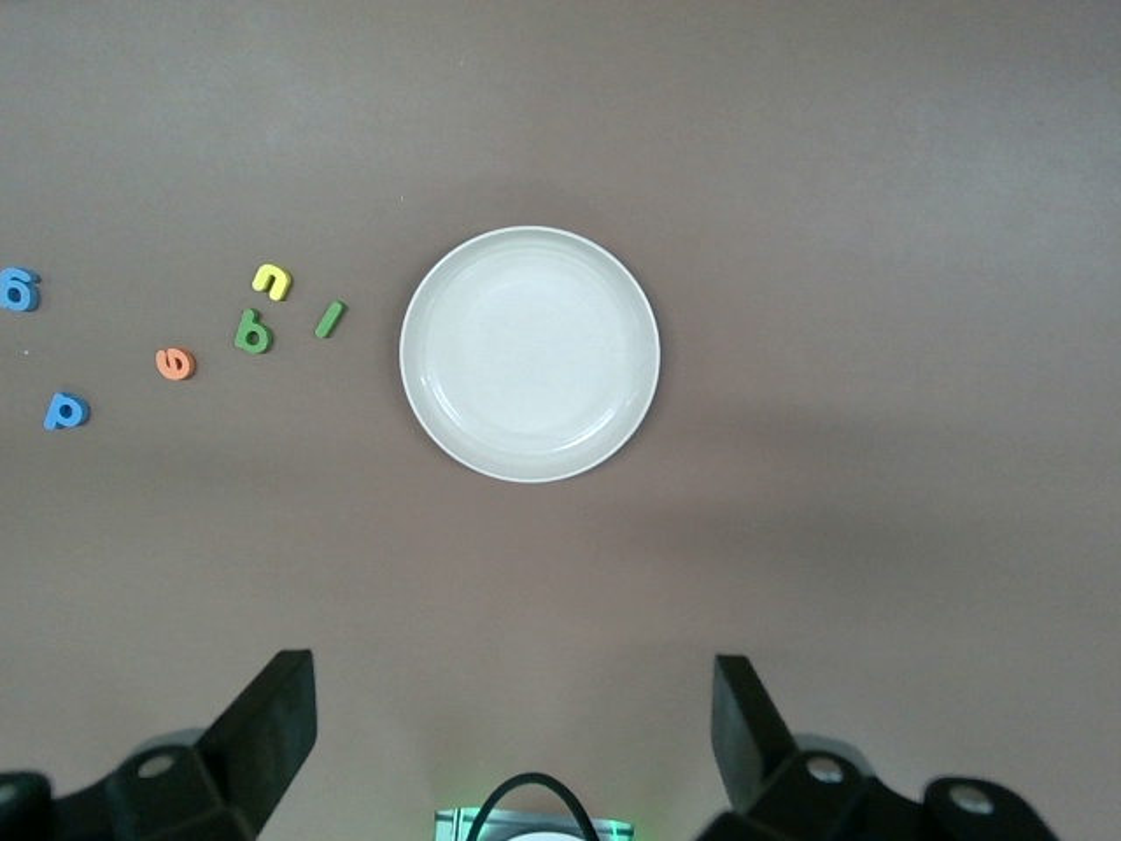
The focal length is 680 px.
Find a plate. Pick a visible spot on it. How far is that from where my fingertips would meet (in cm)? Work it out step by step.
Where the fingertips would meet: at (520, 670), depth ≈ 16.4 cm
Plate: at (531, 354), depth ≈ 54.0 cm
Forward = object depth − fingertip depth = 54.0 − 16.4 = 37.6 cm
Right of the fingertips ≈ -1.6 cm
Down from the fingertips ≈ -11.4 cm
Straight-line distance = √(forward² + right² + down²) = √(37.6² + (-1.6)² + (-11.4)²) = 39.3 cm
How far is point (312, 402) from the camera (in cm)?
55.2
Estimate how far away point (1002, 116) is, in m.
0.501
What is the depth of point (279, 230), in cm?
51.7
